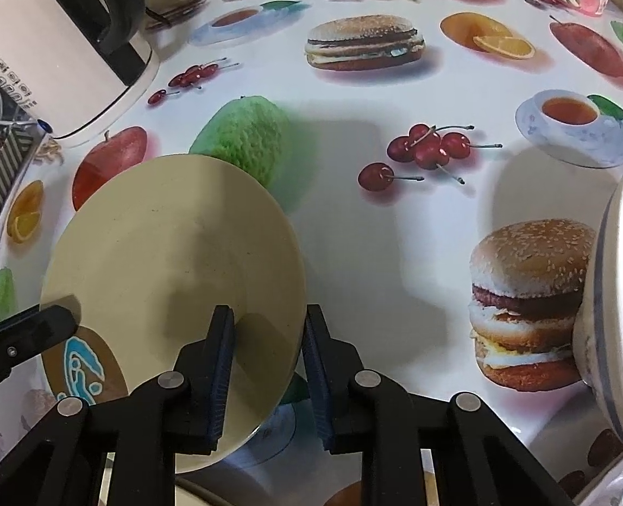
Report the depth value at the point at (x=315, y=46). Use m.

0.228m

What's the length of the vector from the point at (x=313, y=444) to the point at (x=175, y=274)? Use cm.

9.8cm

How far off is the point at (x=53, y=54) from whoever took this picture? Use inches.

6.7in

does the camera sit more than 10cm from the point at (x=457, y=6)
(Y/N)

Y

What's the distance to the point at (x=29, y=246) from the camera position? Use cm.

21.7cm

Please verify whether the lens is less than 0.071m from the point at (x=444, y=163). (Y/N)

N

